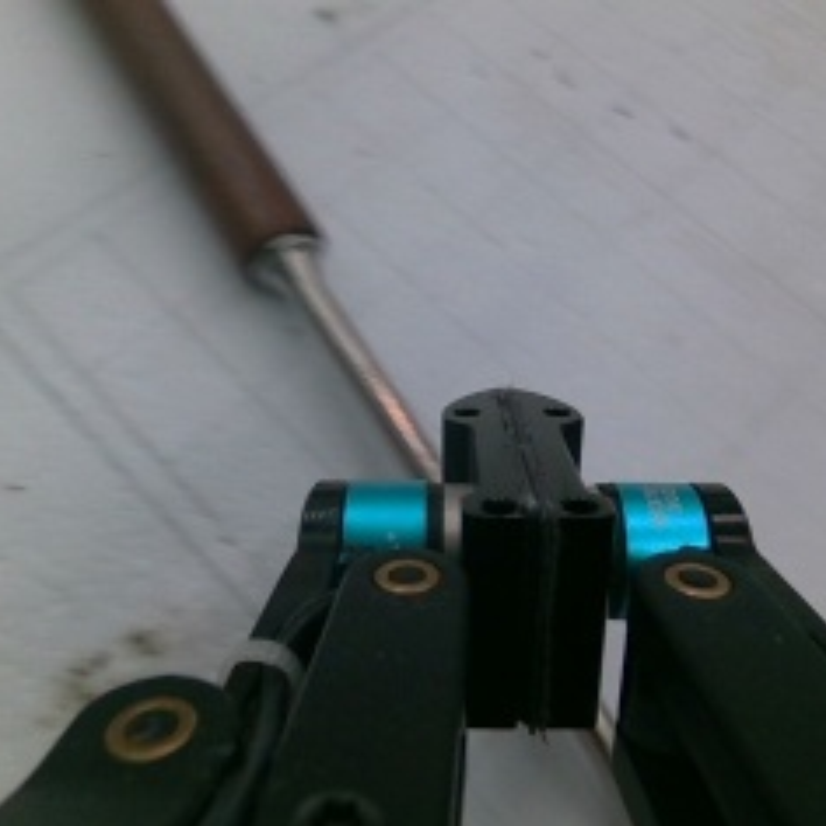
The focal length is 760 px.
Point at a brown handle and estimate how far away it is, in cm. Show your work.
Location: (257, 211)
Opposite edges: (169, 137), (229, 102)
Span in pixels = sqrt((229 - 169)^2 + (137 - 102)^2) = 69 px
True span: about 1.4 cm
Distance = focal length * true span / span in pixels = 760 * 1.4 / 69 = 15.4 cm
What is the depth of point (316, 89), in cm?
17.2
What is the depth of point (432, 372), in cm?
14.5
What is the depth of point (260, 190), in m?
0.15
